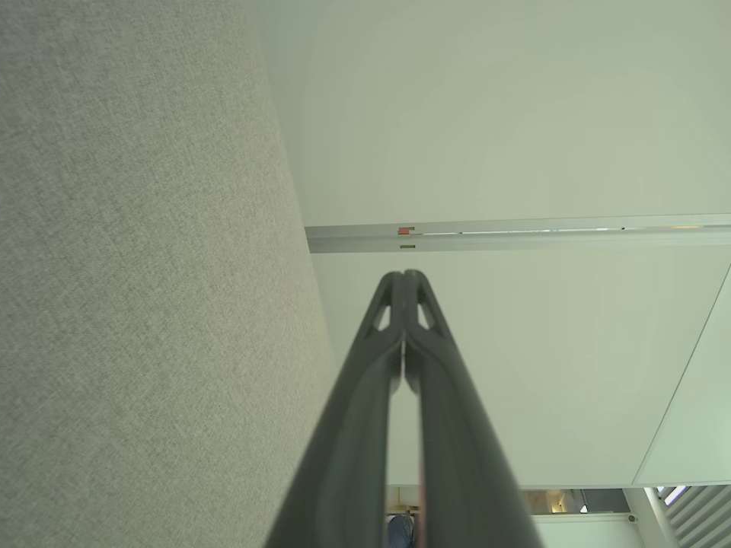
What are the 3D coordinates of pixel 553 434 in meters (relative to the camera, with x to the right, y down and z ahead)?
(0.534, 0.457, 1.028)

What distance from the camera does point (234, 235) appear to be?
297 millimetres

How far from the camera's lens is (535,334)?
865mm

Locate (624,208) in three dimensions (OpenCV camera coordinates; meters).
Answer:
(0.508, -0.128, 0.686)

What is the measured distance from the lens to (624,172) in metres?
0.653

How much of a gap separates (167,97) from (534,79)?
1.964 feet

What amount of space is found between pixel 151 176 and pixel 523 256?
723 mm

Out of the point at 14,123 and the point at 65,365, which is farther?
the point at 65,365

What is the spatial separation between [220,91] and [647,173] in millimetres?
736

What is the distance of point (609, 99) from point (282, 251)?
0.609 meters

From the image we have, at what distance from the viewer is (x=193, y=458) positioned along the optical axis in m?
0.251

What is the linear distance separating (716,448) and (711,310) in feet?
1.712

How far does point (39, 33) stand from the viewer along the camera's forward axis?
148 mm

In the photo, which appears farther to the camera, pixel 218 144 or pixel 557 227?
pixel 557 227

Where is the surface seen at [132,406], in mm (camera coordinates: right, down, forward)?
(-122, 70, 202)

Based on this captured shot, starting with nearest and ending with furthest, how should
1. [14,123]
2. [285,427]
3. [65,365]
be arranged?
[14,123]
[65,365]
[285,427]

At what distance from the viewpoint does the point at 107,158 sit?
0.599 ft

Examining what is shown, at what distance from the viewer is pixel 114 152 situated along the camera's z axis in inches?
7.34

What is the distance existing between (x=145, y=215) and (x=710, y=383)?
123.0 cm

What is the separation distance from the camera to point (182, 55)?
0.235 m

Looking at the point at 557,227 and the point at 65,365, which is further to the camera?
the point at 557,227

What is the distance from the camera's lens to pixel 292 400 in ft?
1.369

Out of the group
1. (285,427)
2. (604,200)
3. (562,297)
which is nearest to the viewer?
(285,427)
